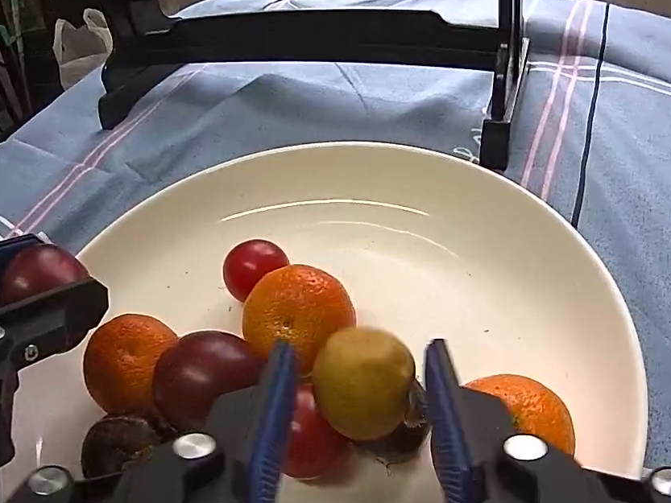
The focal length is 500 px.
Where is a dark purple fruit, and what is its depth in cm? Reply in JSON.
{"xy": [114, 441], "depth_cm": 14.6}
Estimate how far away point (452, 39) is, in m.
0.31
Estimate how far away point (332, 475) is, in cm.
16.1
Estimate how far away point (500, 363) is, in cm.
18.2
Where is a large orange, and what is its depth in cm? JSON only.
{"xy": [540, 412], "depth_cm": 13.0}
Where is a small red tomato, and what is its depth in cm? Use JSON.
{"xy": [248, 259], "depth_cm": 20.8}
